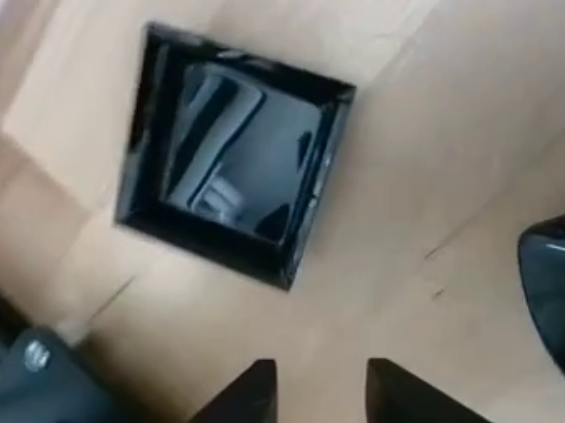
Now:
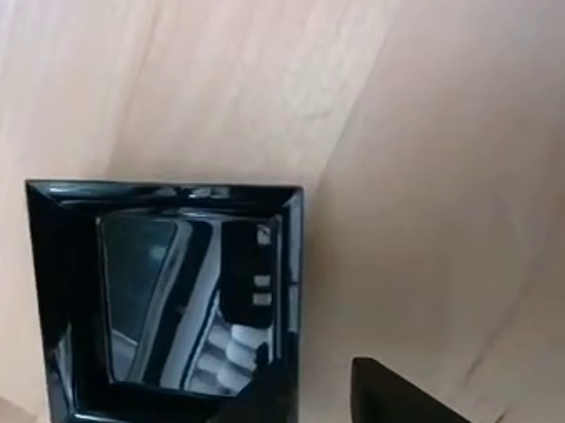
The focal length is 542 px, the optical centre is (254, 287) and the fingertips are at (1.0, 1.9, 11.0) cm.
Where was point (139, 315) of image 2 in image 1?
[191, 150]
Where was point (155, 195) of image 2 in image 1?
[239, 61]
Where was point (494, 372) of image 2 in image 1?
[445, 260]
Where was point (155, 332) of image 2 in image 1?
[212, 168]
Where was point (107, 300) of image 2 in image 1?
[175, 132]
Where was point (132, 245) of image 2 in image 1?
[207, 94]
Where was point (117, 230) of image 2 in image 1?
[199, 80]
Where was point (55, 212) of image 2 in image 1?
[162, 51]
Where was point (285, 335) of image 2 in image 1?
[308, 196]
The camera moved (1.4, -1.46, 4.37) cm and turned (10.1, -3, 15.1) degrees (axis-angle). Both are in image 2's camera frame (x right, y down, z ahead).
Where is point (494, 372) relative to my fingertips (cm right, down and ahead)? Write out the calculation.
Same point in image 1: (445, 260)
Lens distortion: small
Without the rotation = (445, 260) rotated by (-10.1, 3, -15.1) degrees = (476, 301)
Disparity in y = 301 - 372 = -71 px
Pixels from centre = 301 - 287 = 14 px
Depth = (focal length * move down - pixels from centre * move ahead) / disparity = (542 * (-1.46) - 14 * 4.37) / (-71) = (-791.32 - 61.18) / (-71) = -852.5 / (-71) = 12.0 cm
Right of the camera = (x - centre x) * depth / focal length = (494 - 254) * 12.0 / 542 = 5.3 cm
Down from the camera = (y - centre y) * depth / focal length = (372 - 287) * 12.0 / 542 = 1.9 cm
From the fingertips = (right, down, depth) - fingertips = (5.3, 1.9, 12.0) - (1.0, 1.9, 11.0) = (4.3, 0.0, 1.0) cm
Is that point where the fingertips would close? maybe
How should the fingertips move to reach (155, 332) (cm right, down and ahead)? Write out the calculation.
Same point in image 1: (212, 168)
Lens distortion: small
Without the rotation = (212, 168) rotated by (-10.1, 3, -15.1) degrees = (224, 275)
Disparity in x = 224 - 155 = 69 px
Pixels from centre = 224 - 254 = -30 px
Depth = (focal length * move right - pixels from centre * move ahead) / disparity = (542 * 1.4 - (-30) * 4.37) / 69 = (758.8 - (-131.1)) / 69 = 889.9 / 69 = 12.9 cm
Right of the camera = (x - centre x) * depth / focal length = (155 - 254) * 12.9 / 542 = -2.4 cm
Down from the camera = (y - centre y) * depth / focal length = (332 - 287) * 12.9 / 542 = 1.1 cm
From the fingertips = (right, down, depth) - fingertips = (-2.4, 1.1, 12.9) - (1.0, 1.9, 11.0) = (-3.4, -0.8, 1.9) cm
Is that point where the fingertips would close? no
